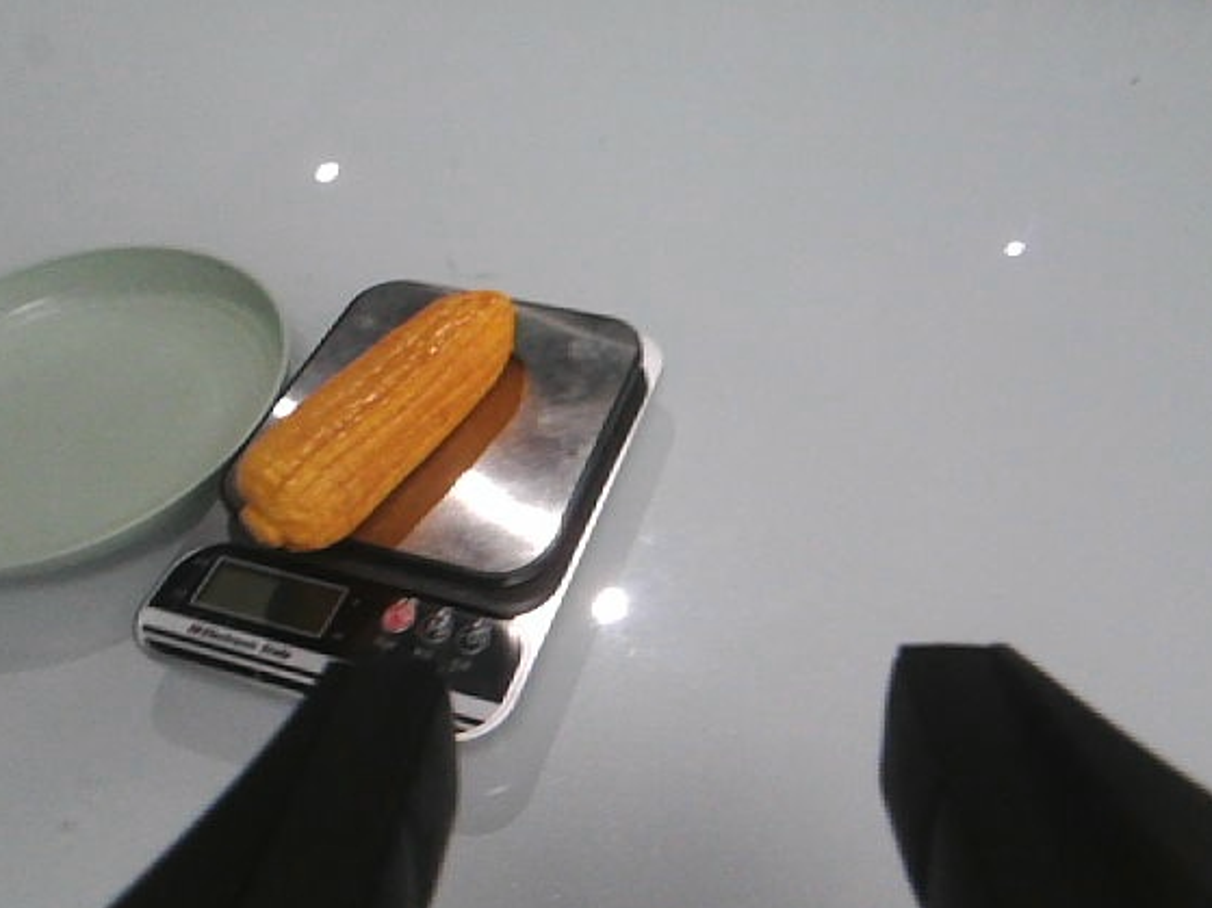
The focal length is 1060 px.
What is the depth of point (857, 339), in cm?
49.7
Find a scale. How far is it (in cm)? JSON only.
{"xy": [456, 577], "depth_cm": 38.2}
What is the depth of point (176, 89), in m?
0.687
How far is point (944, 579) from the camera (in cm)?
40.7
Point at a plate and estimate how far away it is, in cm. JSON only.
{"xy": [118, 371], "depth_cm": 49.9}
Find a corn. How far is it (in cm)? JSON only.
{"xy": [319, 469], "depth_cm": 36.2}
